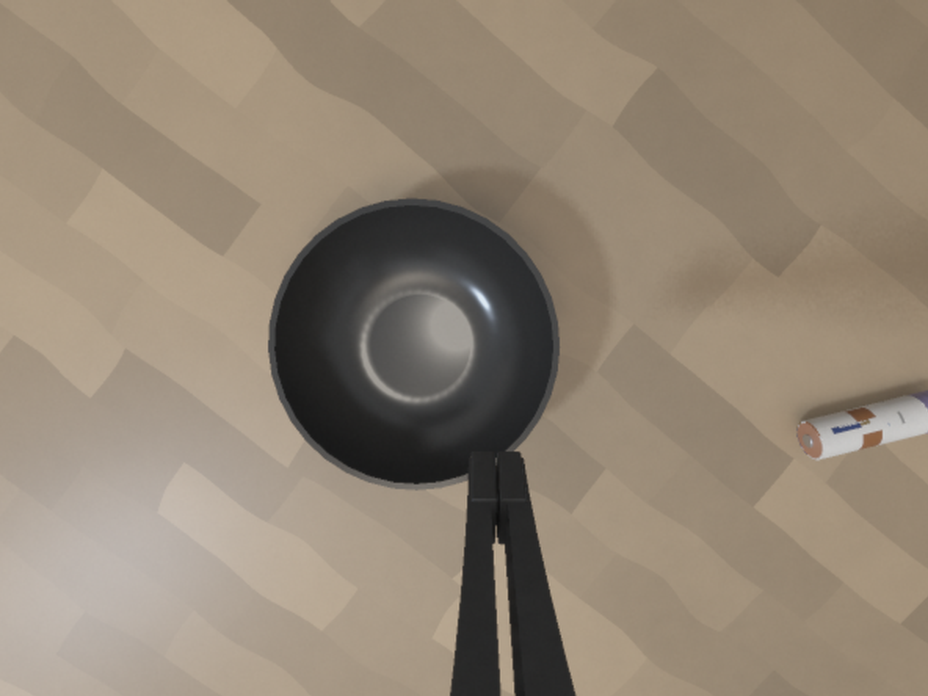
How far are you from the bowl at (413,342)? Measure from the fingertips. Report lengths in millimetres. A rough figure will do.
It measures 123 millimetres.
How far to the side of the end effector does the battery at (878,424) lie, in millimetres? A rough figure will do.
From here, 199 millimetres to the right.
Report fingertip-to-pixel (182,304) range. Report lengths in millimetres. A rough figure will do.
Roughly 205 millimetres.
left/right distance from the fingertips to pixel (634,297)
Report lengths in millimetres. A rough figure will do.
79 millimetres to the right to line up with pixel (634,297).
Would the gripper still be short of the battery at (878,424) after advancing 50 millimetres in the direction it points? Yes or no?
Yes
